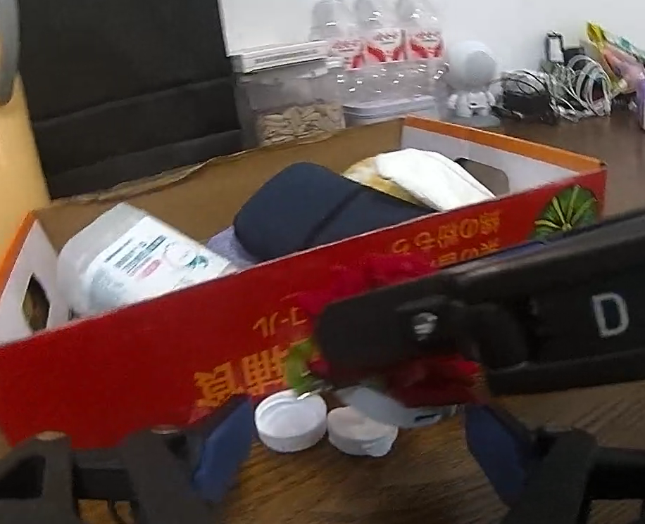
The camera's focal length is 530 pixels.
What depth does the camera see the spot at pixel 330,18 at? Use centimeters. 66.3
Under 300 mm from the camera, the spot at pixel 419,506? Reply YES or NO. YES
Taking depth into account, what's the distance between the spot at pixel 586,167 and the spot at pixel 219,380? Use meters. 0.226
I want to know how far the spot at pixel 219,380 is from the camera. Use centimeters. 20.8
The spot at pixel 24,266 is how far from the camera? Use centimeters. 29.0
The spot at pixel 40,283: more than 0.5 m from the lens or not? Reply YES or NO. NO
